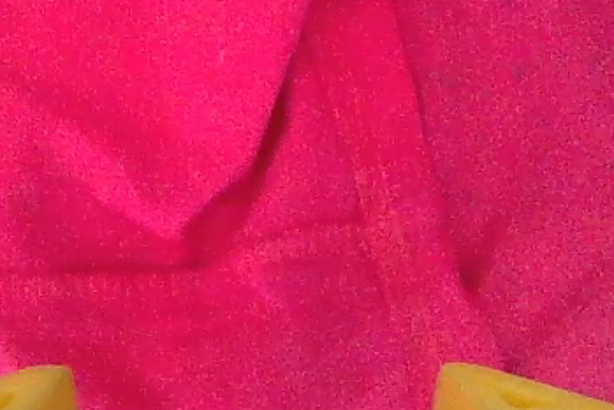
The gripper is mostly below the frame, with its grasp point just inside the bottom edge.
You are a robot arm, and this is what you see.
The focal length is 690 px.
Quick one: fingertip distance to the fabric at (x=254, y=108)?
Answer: approximately 9 centimetres
